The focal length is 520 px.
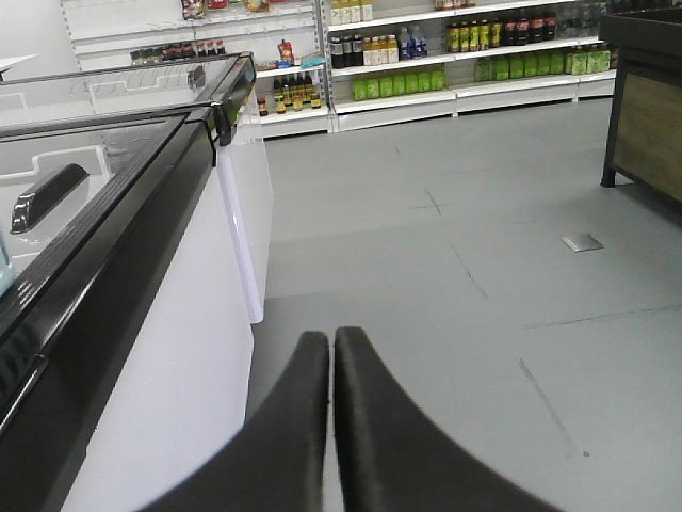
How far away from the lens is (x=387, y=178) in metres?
2.867

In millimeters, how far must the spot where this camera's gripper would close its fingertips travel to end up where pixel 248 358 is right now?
977

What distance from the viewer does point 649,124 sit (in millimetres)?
2079

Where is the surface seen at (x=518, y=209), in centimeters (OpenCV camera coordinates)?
(84.1, -9.8, 232.5)

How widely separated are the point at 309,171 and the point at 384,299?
1485 mm

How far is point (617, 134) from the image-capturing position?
7.562 feet

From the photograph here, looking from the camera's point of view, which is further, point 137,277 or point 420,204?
point 420,204

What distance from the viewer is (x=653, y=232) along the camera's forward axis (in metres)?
2.010

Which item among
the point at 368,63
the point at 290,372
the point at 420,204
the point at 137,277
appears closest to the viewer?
the point at 290,372

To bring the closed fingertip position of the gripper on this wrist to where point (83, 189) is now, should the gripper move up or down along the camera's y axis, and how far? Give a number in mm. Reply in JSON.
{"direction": "up", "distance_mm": 80}

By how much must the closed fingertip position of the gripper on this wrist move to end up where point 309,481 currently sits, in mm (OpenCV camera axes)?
(-2, 0, -57)

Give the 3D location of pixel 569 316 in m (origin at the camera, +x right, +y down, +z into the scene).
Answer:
(0.737, 0.256, 1.611)

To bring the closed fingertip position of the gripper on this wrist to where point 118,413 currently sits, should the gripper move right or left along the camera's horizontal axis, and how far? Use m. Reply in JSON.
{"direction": "left", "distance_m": 0.169}

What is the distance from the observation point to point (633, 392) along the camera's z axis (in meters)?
1.306

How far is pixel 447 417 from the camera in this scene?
4.280ft

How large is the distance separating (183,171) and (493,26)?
362.7 centimetres

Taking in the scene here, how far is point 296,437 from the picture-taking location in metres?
0.075

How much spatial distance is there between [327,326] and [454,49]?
2.817 metres

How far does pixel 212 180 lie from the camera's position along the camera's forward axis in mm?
921

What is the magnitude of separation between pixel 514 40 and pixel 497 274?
2581mm

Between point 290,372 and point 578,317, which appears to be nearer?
point 290,372

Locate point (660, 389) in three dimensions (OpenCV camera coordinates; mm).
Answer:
(819, 389, 1303)

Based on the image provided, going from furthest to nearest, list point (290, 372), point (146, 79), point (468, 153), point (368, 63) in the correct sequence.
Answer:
point (368, 63) > point (468, 153) > point (146, 79) > point (290, 372)

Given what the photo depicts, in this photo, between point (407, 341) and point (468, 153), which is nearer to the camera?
point (407, 341)

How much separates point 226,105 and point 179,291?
497 millimetres

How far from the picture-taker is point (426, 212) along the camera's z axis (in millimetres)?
2412

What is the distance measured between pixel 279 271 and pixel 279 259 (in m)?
0.095
